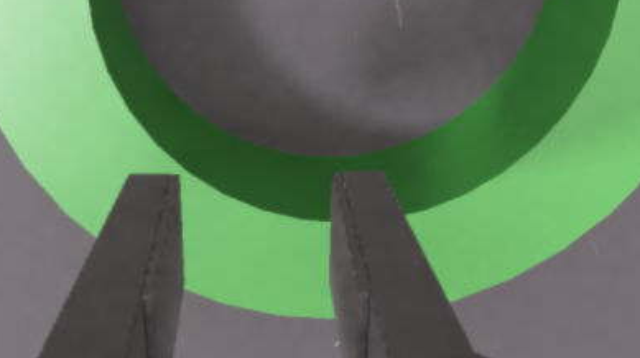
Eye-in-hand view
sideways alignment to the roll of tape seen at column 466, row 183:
right 34 mm
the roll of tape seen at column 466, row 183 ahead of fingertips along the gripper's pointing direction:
23 mm
